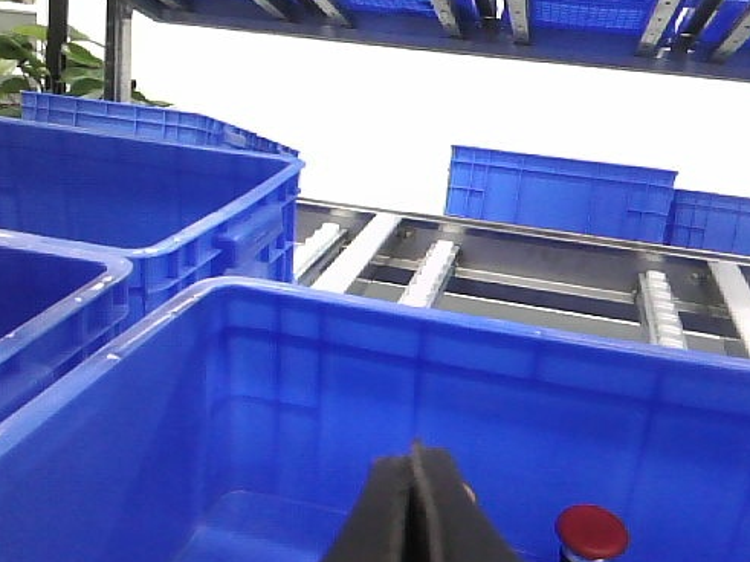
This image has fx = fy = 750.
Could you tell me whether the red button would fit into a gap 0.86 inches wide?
no
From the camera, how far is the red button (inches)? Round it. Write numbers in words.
sixteen inches
